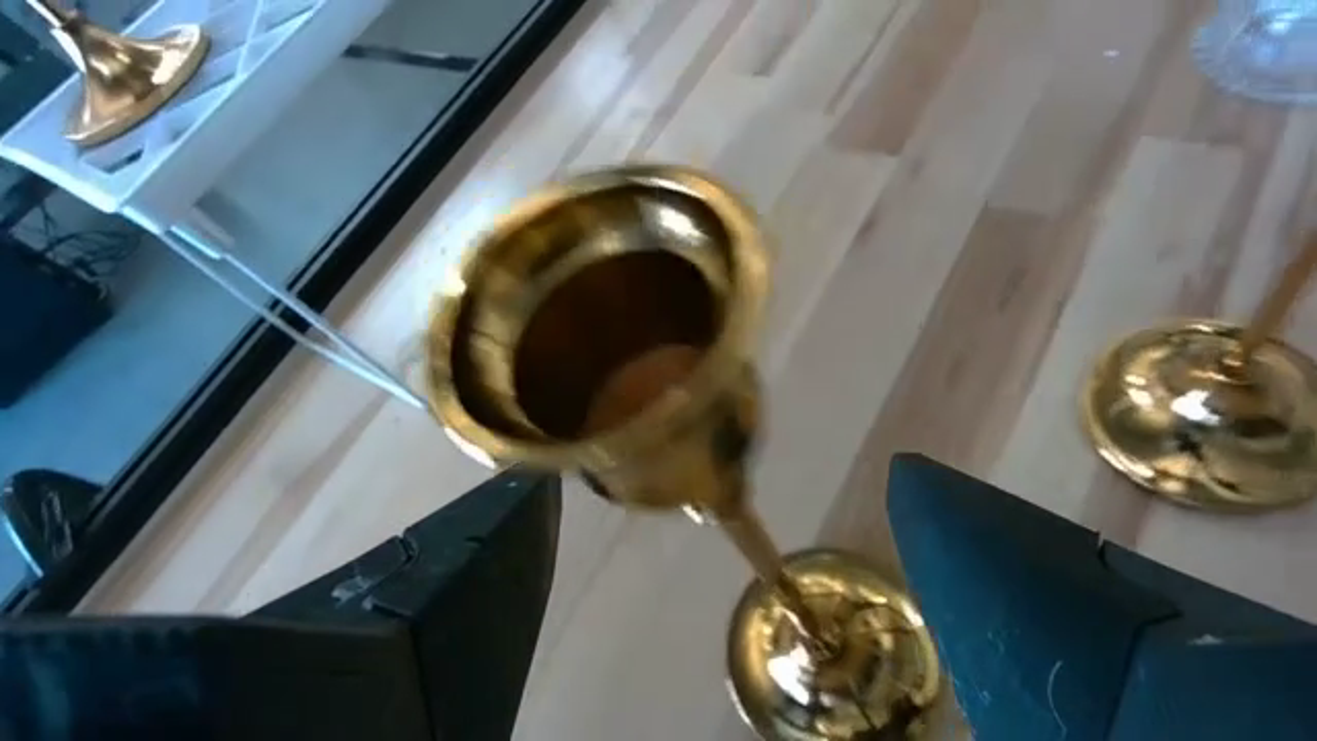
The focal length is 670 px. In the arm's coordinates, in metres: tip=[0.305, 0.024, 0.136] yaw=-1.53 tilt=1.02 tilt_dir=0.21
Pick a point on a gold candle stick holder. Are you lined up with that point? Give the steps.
Gold candle stick holder: at (1200, 410)
Where the gripper would land if it went straight down: (804, 672)
Gap right in the picture ~ 0.131 m
Gap up in the picture ~ 0.062 m
Picture right, in the arm's axes = (cos(yaw), sin(yaw)) = (cos(-1.53), sin(-1.53)) = (0.041, -0.999)
Picture up, in the arm's axes = (-sin(yaw), cos(yaw)) = (0.999, 0.041)
Move = gap right * picture right + gap up * picture up = 0.131 * (0.041, -0.999) + 0.062 * (0.999, 0.041) = (0.067, -0.128) m
Target = tip + move = (0.305, 0.024) + (0.067, -0.128) = (0.372, -0.104) m
Distance to move = sqrt(0.067**2 + (-0.128)**2) = 0.144 m
Lined up (within 0.02 m)? 0.144 >= 0.02, so no
